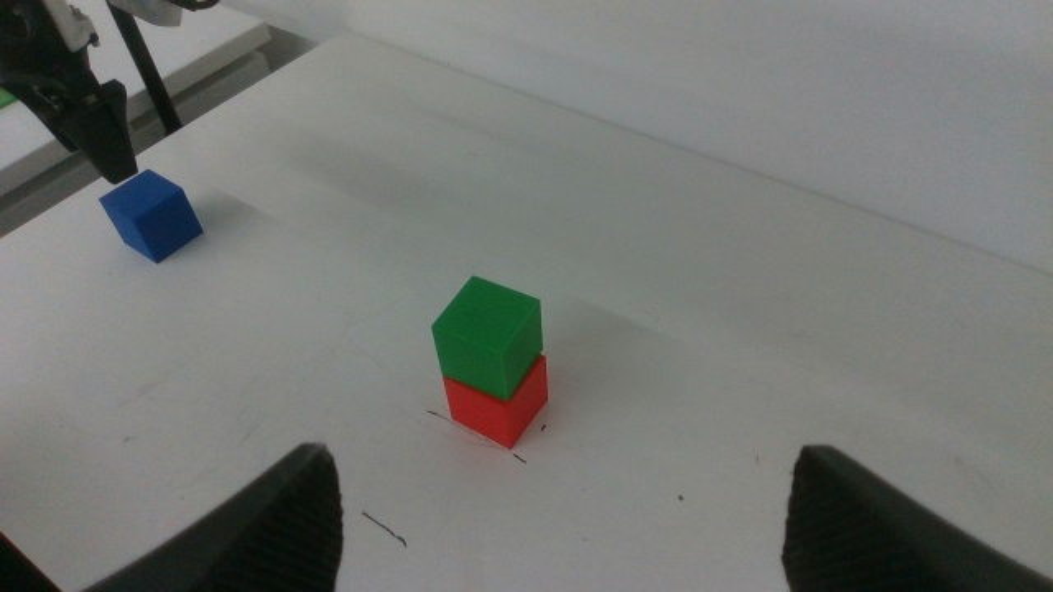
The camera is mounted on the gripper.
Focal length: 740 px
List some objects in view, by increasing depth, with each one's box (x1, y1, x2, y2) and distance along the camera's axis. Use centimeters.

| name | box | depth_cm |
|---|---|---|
| green cube | [431, 276, 543, 401] | 44.9 |
| red cube | [444, 355, 548, 449] | 49.2 |

